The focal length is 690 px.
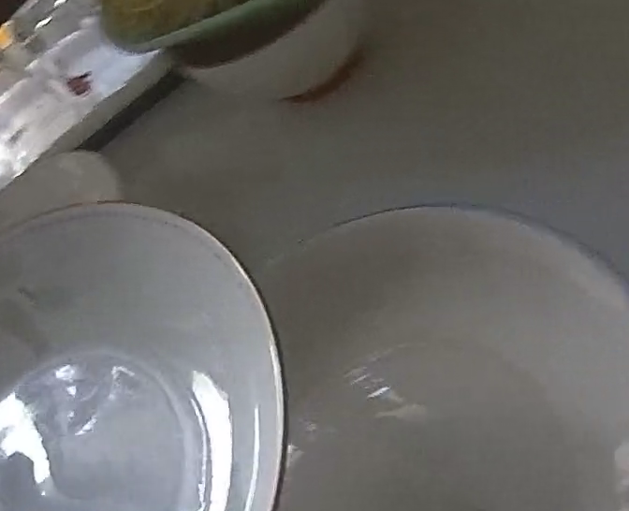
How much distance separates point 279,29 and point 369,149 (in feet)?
0.239

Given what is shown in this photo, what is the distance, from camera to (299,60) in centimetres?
32.1

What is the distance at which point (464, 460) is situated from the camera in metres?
0.229

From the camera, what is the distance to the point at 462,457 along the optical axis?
0.229m

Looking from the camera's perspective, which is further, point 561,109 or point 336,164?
point 336,164

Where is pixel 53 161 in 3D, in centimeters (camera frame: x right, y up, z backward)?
(-15.9, 6.2, -40.4)

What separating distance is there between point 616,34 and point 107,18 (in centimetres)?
24.8

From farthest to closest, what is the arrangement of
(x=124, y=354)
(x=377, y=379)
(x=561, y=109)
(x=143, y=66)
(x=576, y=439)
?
(x=143, y=66), (x=561, y=109), (x=377, y=379), (x=576, y=439), (x=124, y=354)

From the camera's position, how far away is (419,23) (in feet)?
1.184

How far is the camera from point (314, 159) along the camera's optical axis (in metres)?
0.347

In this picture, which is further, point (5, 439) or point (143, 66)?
point (143, 66)

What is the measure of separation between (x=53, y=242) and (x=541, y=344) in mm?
159

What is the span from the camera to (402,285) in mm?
255

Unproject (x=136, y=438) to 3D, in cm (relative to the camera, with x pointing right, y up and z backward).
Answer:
(-4.6, -4.7, -17.1)

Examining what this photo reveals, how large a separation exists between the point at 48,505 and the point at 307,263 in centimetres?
13.4

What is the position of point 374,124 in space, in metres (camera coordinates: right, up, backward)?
(0.031, 0.065, -0.339)

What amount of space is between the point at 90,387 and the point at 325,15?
20.1 cm

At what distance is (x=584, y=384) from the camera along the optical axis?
0.681ft

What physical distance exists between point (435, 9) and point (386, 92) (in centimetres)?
6.2

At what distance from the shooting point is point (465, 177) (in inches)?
11.70

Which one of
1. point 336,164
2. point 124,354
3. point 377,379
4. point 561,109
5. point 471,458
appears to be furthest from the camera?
point 336,164

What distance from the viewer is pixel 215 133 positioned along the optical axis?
1.305 ft

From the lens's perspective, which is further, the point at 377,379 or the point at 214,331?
the point at 377,379
